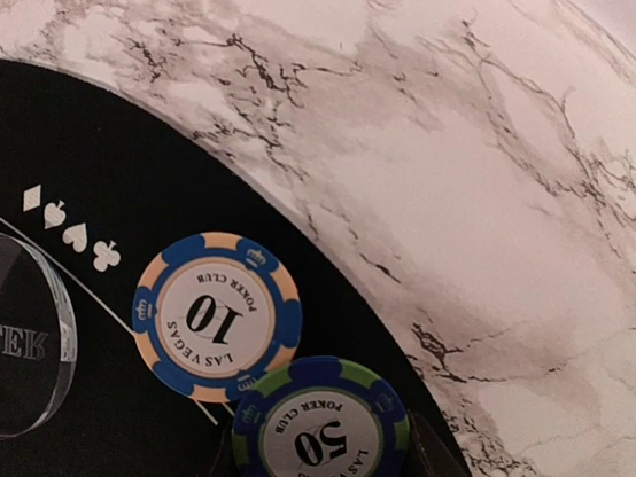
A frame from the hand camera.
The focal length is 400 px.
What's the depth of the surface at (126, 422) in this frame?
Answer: Depth: 0.090 meters.
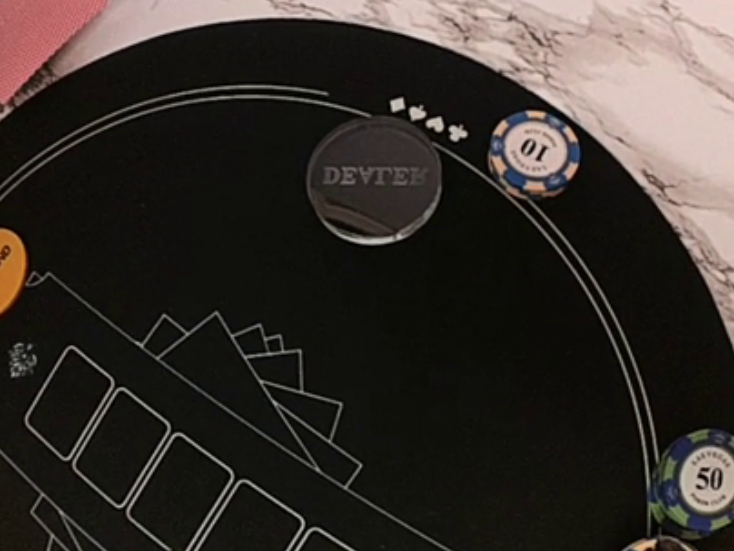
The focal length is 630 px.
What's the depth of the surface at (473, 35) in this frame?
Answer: Depth: 0.305 meters.
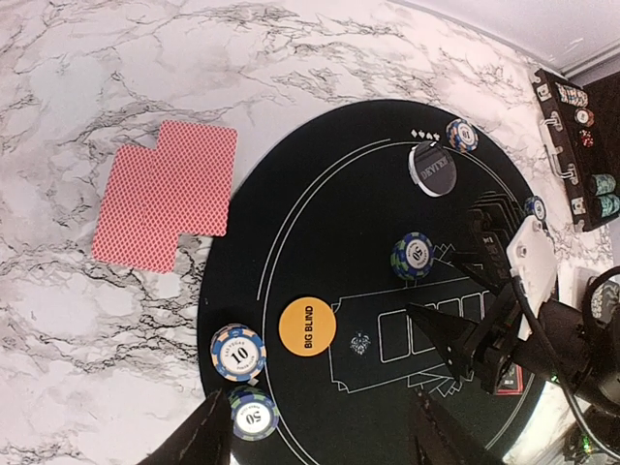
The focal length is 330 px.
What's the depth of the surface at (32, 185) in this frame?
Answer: Depth: 0.198 meters.
